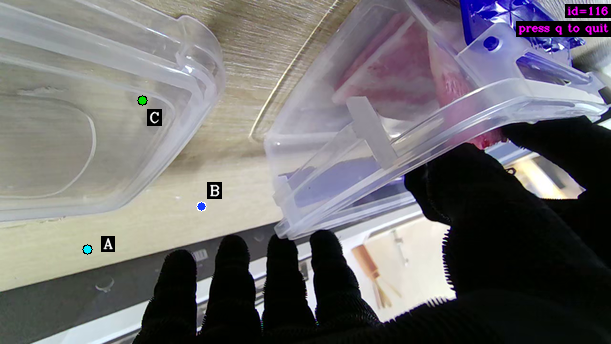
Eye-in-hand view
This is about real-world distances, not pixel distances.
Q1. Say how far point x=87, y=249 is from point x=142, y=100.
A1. 25.4 cm

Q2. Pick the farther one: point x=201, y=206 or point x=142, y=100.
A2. point x=201, y=206

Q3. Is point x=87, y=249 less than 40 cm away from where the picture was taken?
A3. yes

